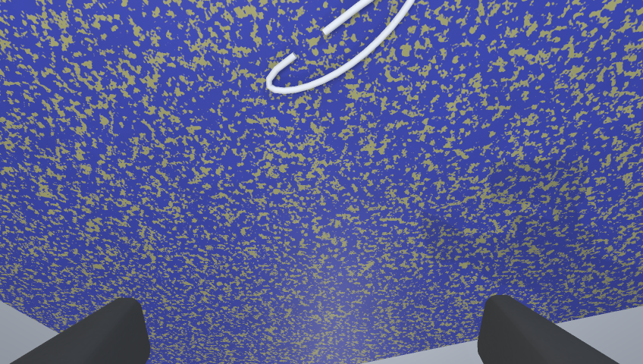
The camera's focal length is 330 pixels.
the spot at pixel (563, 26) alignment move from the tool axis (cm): right by 21.0, up by 8.6
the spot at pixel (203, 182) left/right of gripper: left
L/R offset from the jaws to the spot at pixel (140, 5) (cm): left by 15.1
